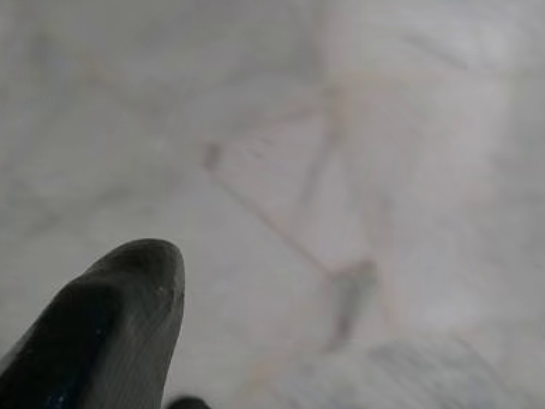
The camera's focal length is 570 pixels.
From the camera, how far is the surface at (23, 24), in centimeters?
Approximately 85.5 cm

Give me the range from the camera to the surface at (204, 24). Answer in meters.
Approximately 0.832 m

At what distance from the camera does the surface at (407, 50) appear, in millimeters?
Approximately 812 mm

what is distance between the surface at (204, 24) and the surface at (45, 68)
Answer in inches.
Approximately 9.3 in

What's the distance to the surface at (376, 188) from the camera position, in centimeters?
Approximately 72.1 cm

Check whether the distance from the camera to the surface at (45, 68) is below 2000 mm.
Yes

